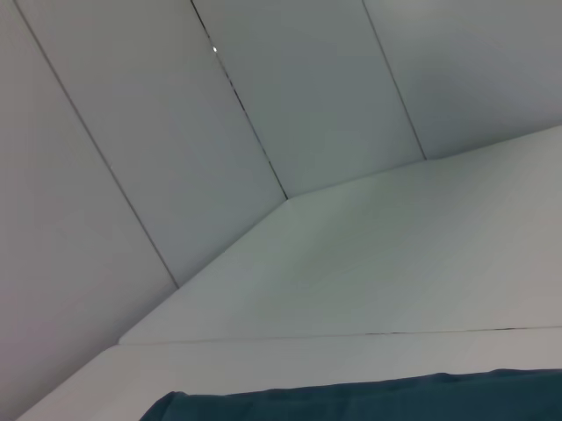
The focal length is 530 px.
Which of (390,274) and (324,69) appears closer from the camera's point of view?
(390,274)

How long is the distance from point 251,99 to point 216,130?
121 mm

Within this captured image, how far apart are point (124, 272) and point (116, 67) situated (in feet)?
1.335

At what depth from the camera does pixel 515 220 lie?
2.203ft

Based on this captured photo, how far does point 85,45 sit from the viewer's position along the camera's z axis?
3.354ft

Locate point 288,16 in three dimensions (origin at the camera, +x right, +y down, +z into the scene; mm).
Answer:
(6, -413, 1124)

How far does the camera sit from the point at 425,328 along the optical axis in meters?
0.542

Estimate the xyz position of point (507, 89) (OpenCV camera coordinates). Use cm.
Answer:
(40.0, -22.3, 96.7)

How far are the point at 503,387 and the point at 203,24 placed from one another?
1076mm

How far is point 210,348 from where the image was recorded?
74.2 cm

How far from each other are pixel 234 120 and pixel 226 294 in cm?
50.2

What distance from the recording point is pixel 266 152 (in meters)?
1.327

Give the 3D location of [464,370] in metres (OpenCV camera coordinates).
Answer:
(0.151, 0.134, 0.455)

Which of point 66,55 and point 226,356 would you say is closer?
point 226,356

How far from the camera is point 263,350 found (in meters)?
0.662

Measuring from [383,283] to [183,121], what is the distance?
0.664m

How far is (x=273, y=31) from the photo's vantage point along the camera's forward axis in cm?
115.9

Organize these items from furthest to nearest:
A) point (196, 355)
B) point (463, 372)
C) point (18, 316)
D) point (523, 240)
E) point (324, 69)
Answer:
point (324, 69) → point (18, 316) → point (196, 355) → point (523, 240) → point (463, 372)

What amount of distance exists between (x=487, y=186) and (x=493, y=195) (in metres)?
0.043

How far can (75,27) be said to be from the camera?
3.315ft

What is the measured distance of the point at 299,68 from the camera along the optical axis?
117.0 centimetres

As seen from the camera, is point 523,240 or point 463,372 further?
point 523,240

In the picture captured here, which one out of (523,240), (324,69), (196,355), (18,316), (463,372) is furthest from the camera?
(324,69)
